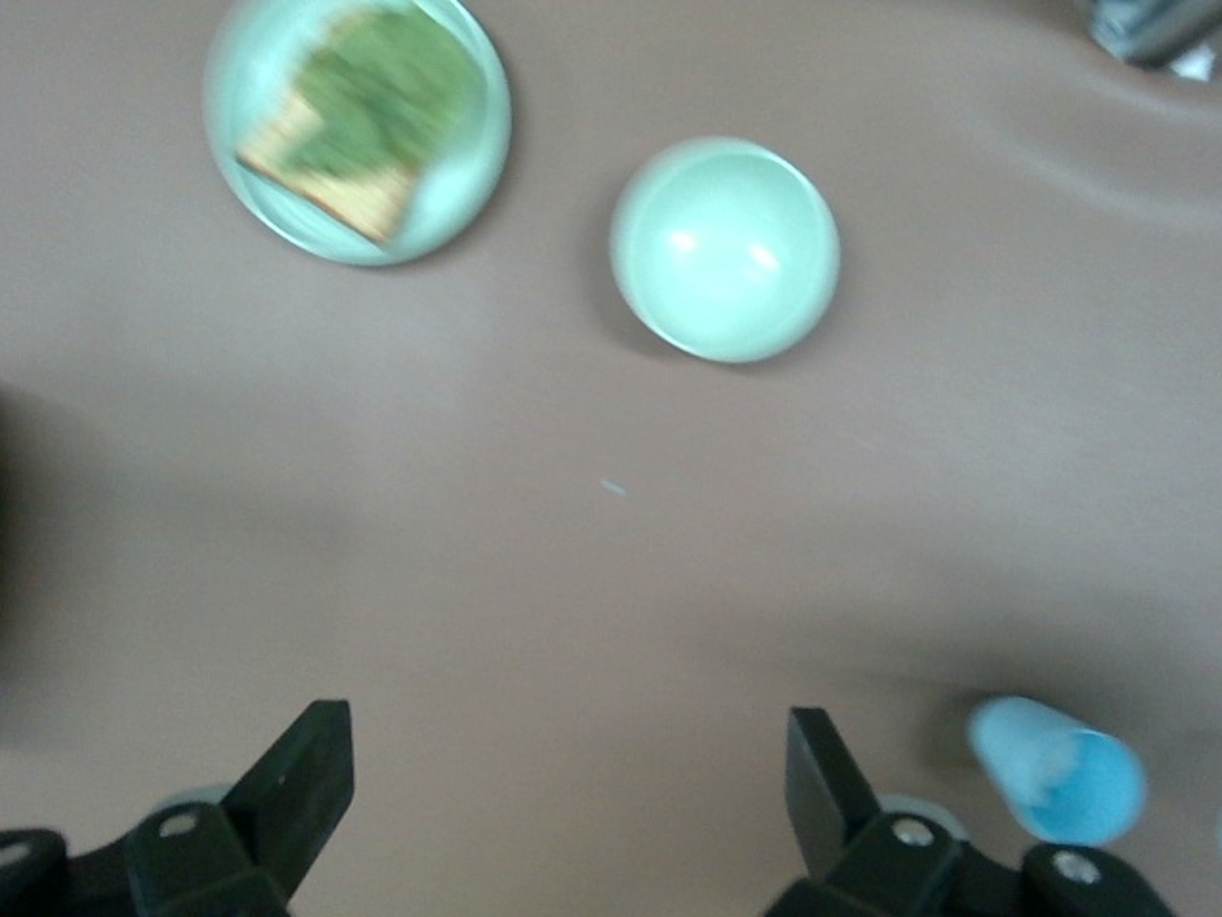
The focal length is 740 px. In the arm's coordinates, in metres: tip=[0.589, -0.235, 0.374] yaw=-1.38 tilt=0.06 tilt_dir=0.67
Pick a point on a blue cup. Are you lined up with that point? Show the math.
Blue cup: pixel (1045, 791)
Where the gripper would land: (617, 533)
Offset right in the picture ≈ 0.271 m
Offset up in the picture ≈ -0.160 m
Picture right, in the arm's axes = (cos(yaw), sin(yaw)) = (cos(-1.38), sin(-1.38)) = (0.190, -0.982)
Picture up, in the arm's axes = (-sin(yaw), cos(yaw)) = (0.982, 0.190)
Move = offset right × picture right + offset up × picture up = 0.271 × (0.190, -0.982) + (-0.160) × (0.982, 0.190) = (-0.106, -0.297) m
New position = tip + move = (0.589, -0.235) + (-0.106, -0.297) = (0.483, -0.532) m
Distance to move = √((-0.106)² + (-0.297)²) = 0.315 m
Lined up (within 0.02 m)? 0.315 ≥ 0.02, so no
